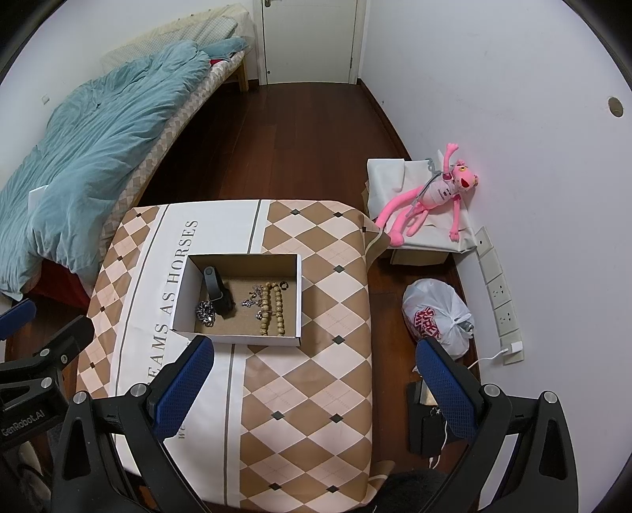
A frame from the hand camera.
The depth of the spot at pixel 204,408 is 30 centimetres.
Of the spot at pixel 339,87 and the spot at pixel 237,152, the one sitting further away is the spot at pixel 339,87.
Relative to the spot at pixel 328,210, the spot at pixel 155,149 is further back by 15 centimetres.
The photo places the spot at pixel 226,206 at a depth of 47 centimetres.
From the look of it, the spot at pixel 233,313 is 37 centimetres from the camera.
